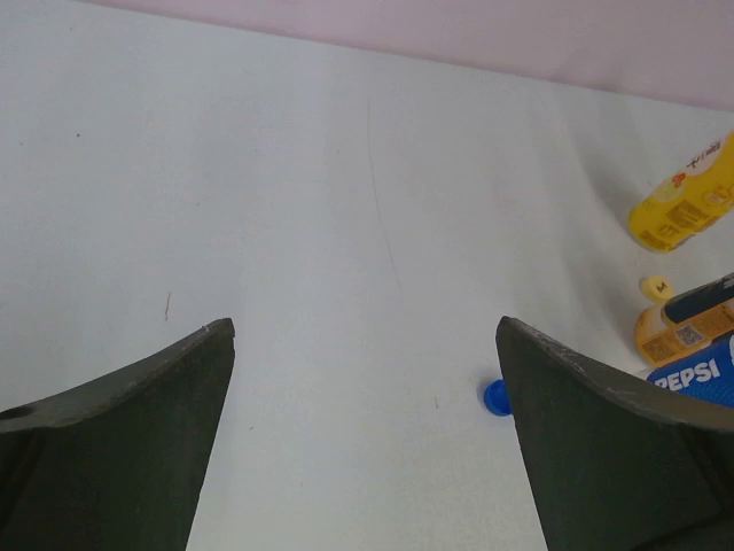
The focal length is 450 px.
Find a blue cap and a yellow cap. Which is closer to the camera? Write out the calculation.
Blue cap: at (496, 397), depth ~ 38.7 cm
Yellow cap: at (656, 287), depth ~ 48.4 cm
Depths: 38.7 < 48.4
Closer to the camera: blue cap
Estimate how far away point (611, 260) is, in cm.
50.3
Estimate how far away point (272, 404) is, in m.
0.352
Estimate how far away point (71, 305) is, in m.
0.356
